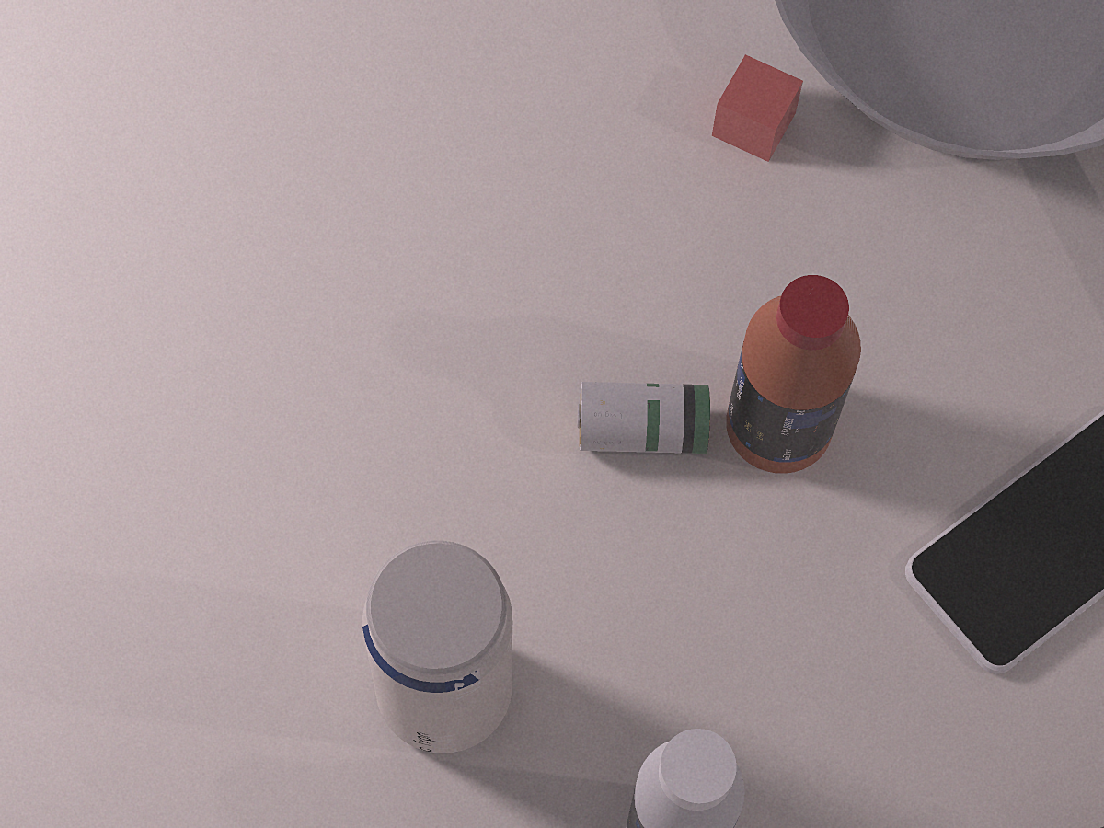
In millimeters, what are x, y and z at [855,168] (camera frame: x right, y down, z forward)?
(155, -125, 1151)

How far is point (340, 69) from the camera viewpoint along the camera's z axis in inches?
45.95

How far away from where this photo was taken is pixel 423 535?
1.070 meters

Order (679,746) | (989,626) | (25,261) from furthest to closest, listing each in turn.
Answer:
(25,261), (989,626), (679,746)

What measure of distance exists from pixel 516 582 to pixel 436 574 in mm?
138

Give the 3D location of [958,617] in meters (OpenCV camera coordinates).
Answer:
(0.189, 0.095, 1.051)

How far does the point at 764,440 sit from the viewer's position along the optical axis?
3.457 ft

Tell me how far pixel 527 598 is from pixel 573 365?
0.399ft

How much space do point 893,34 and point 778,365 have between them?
0.267 metres

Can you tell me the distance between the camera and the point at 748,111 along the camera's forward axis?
3.691 ft

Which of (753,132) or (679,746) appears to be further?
(753,132)

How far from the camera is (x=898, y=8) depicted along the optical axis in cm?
118.3

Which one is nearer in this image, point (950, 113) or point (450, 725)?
point (450, 725)

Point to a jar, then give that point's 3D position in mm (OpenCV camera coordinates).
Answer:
[440,646], at (-45, 94, 917)

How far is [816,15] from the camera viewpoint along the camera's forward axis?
118.1cm

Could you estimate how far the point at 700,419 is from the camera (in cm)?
106.2

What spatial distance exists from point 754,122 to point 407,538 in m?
0.271

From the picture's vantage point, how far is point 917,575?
41.68 inches
